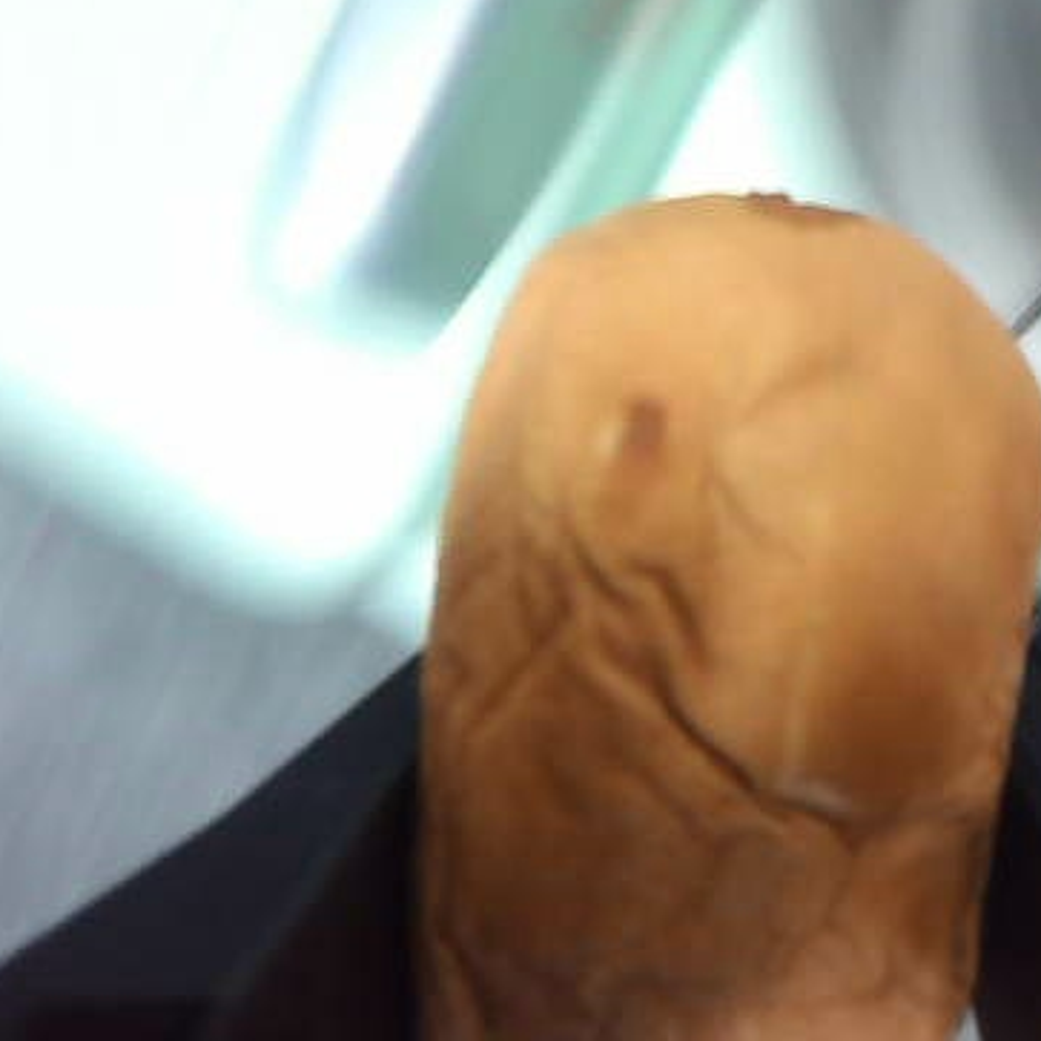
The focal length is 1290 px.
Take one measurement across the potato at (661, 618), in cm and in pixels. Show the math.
True size ~ 4.3 cm
Edges: (432, 615), (1031, 624)
Size in pixels = sqrt((1031 - 432)**2 + (624 - 615)**2) = 599 px
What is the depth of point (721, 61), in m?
0.245
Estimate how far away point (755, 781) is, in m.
0.082
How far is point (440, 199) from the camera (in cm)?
21.1
